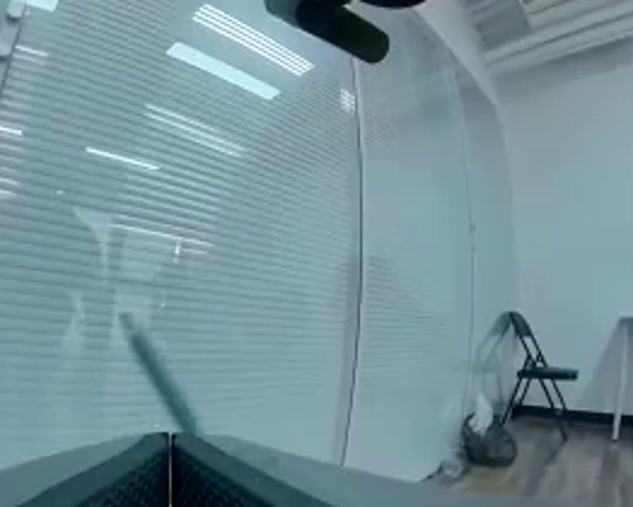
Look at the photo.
Query: The point at (397, 322) is how far from the camera (meters)? Leave out the unit.
Result: 1.35
Query: Can you tell if the point at (262, 331) is closer to the camera than the point at (438, 329)? Write 1 for yes and 0 for no.
Result: 1
Query: Which is at a greater distance from the camera, the point at (13, 377) or the point at (88, 382)?
Result: point at (88, 382)
Query: What depth does the camera see the point at (484, 455) at (meters)? Leave out the unit.
Result: 1.84
